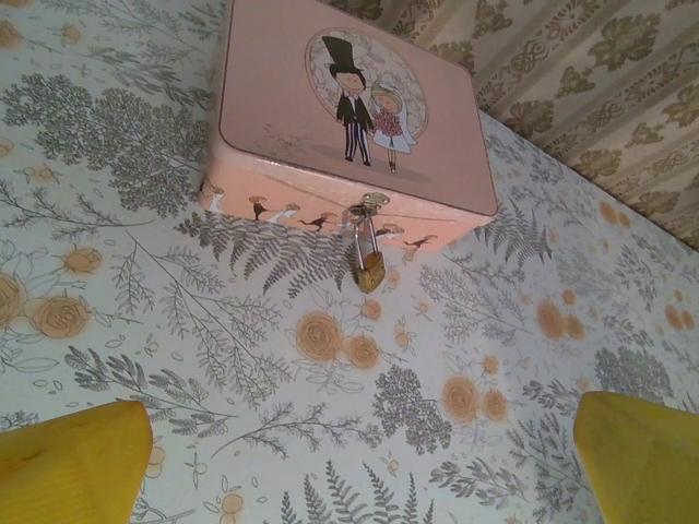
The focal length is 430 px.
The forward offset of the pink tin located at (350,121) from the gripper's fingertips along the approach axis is 10.7 inches.
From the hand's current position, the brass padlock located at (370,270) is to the right.
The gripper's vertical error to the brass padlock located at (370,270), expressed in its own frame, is 3.6 inches down.
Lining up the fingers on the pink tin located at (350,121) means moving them 0.2 inches to the left and 1.1 inches up.
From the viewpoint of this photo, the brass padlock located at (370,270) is 14.2 inches away.
